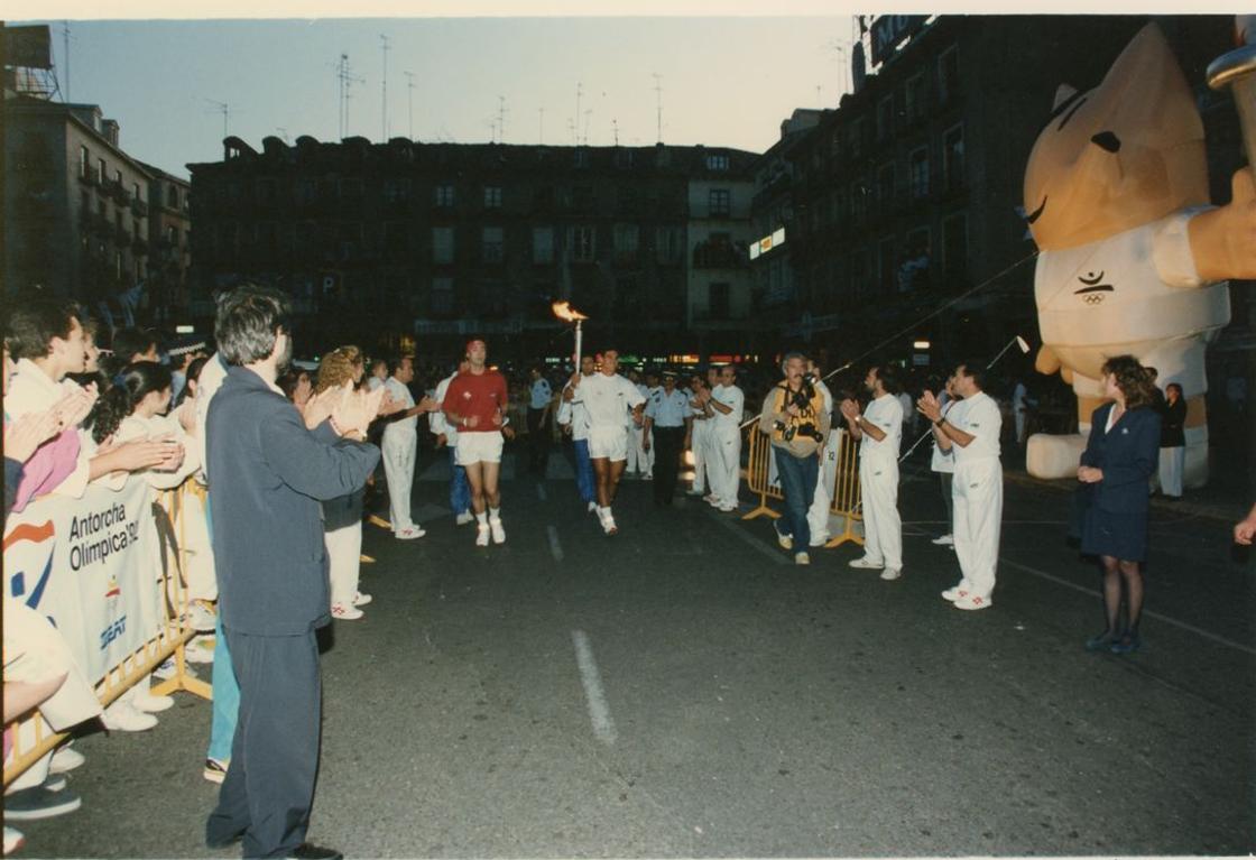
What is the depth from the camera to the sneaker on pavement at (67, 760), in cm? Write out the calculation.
Edges: (49, 771), (84, 756)
True size parallel to the image plane ≈ 17.7 cm
Size in the image = sqrt((84 - 49)^2 + (771 - 756)^2) = 38 px
Focal length ≈ 820 px
Distance = focal length * true size / size in the image = 820 * 17.7 / 38 = 381.9 cm
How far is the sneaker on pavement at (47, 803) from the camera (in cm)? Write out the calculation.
Edges: (4, 809), (81, 797)
True size parallel to the image plane ≈ 32.7 cm
Size in the image = sqrt((81 - 4)^2 + (809 - 797)^2) = 78 px
Distance = focal length * true size / size in the image = 820 * 32.7 / 78 = 343.8 cm
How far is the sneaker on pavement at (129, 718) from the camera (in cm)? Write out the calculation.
Edges: (101, 714), (158, 720)
True size parallel to the image plane ≈ 30.1 cm
Size in the image = sqrt((158 - 101)^2 + (720 - 714)^2) = 57 px
Distance = focal length * true size / size in the image = 820 * 30.1 / 57 = 433.0 cm
